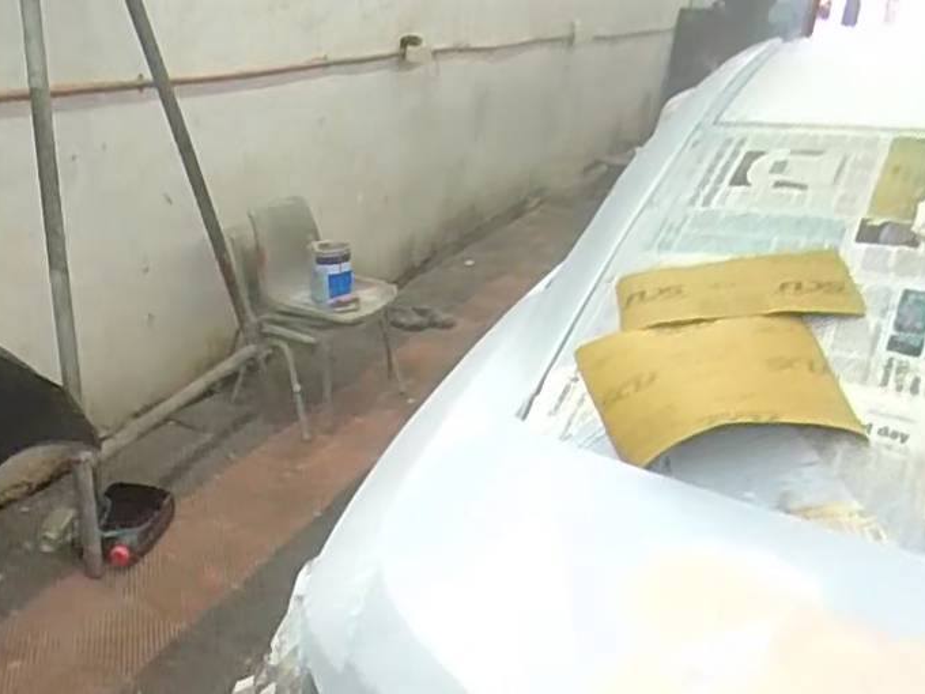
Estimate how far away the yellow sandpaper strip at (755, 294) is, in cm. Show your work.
Opposite edges: (616, 297), (856, 283)
Actual size ≈ 25.7 cm
Apparent size = √((856 - 616)² + (297 - 283)²) = 240 px
Focal length ≈ 820 px
Distance from the camera = focal length · actual size / apparent size = 820 · 25.7 / 240 = 87.8 cm
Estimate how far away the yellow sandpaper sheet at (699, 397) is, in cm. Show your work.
Opposite edges: (594, 403), (834, 373)
Actual size ≈ 23.1 cm
Apparent size = √((834 - 594)² + (403 - 373)²) = 242 px
Distance from the camera = focal length · actual size / apparent size = 820 · 23.1 / 242 = 78.3 cm
